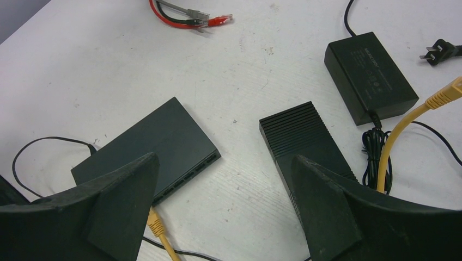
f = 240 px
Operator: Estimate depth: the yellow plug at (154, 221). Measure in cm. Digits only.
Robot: 25
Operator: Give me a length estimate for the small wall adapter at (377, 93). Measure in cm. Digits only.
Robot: 11
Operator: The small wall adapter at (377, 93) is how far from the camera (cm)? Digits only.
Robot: 25
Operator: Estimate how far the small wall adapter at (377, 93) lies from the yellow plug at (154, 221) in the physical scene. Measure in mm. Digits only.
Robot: 277
